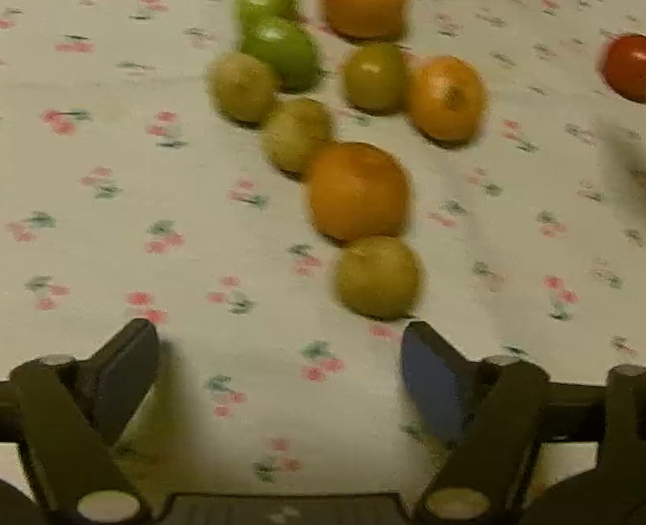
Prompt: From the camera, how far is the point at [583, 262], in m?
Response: approximately 0.225 meters

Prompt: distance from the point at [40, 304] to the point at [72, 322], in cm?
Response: approximately 1.3 centimeters

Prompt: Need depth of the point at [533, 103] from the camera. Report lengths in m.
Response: approximately 0.266 meters

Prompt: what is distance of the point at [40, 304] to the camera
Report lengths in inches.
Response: approximately 6.8 inches

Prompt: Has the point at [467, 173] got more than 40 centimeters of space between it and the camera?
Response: no

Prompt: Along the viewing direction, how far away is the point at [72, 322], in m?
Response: approximately 0.174 meters

